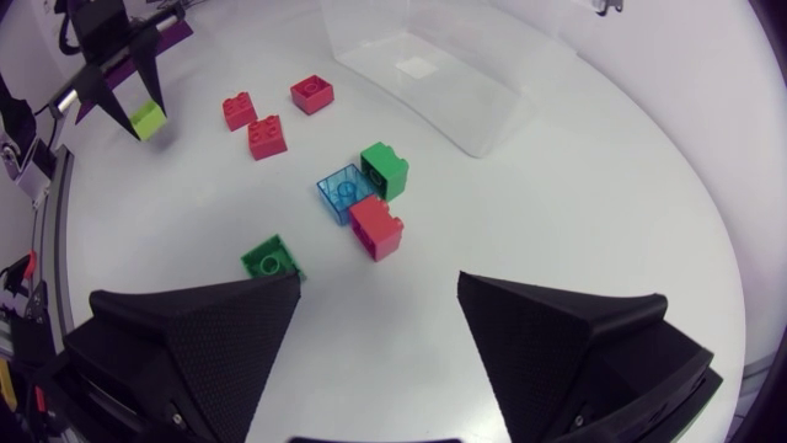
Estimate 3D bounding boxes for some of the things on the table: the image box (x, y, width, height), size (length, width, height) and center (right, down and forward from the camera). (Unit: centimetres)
red toy brick: [349, 196, 54, 66]; [3.3, 2.3, 3.2]; [-1.2, 0.7, 18.6] cm
red toy brick: [248, 116, 39, 44]; [3.1, 3.0, 2.3]; [-11.2, -7.3, 22.4] cm

